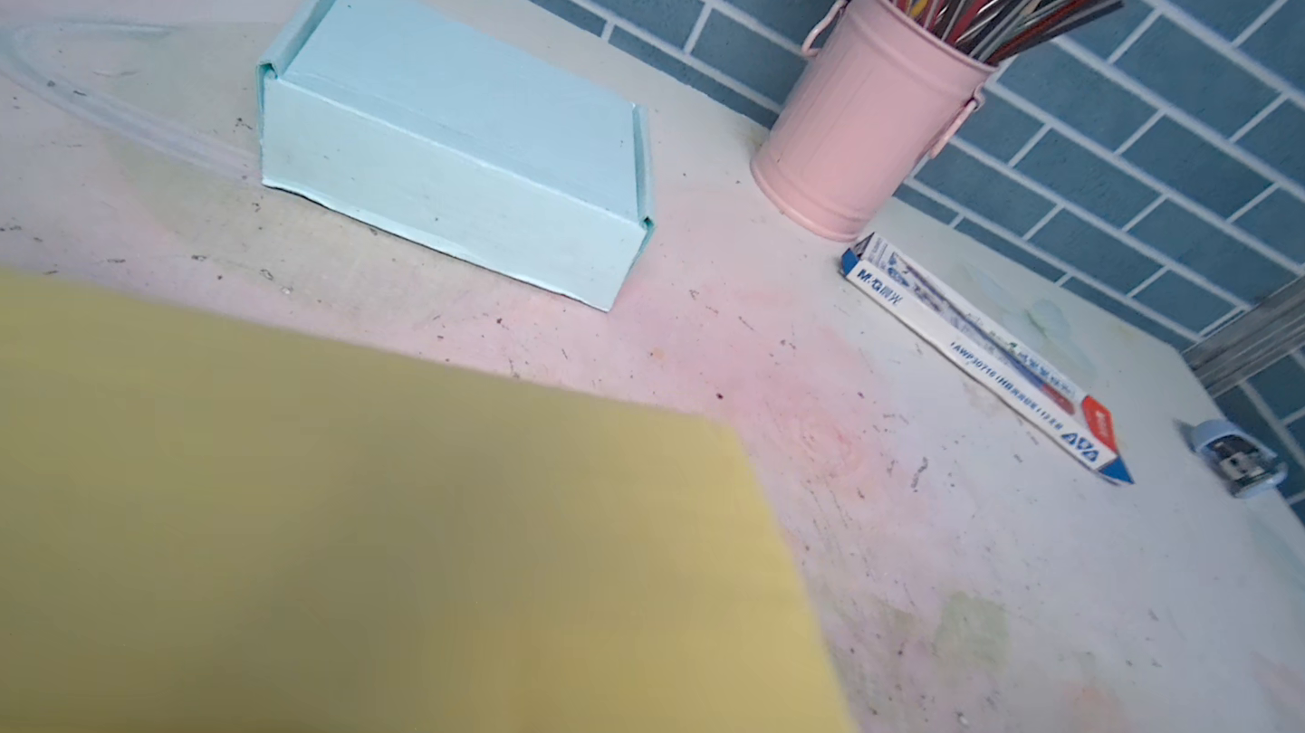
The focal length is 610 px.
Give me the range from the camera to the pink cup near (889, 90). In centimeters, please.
Somewhere near 34.9 centimeters.
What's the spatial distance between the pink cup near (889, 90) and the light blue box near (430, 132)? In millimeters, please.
Looks like 272 millimeters.
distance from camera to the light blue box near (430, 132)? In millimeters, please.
It's 232 millimeters away.
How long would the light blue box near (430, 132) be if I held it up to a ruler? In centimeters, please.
Roughly 15.5 centimeters at its longest.
